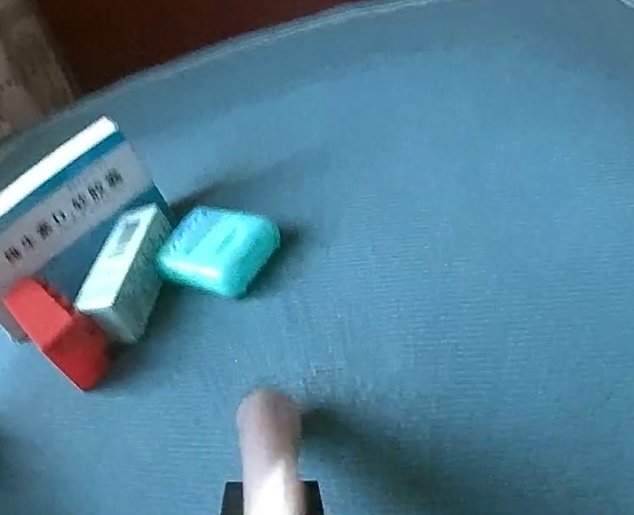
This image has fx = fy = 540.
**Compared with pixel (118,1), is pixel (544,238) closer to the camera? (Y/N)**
Y

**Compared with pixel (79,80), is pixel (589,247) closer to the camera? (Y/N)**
Y

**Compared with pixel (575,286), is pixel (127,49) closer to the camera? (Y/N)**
N

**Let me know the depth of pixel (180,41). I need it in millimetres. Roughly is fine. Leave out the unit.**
1139

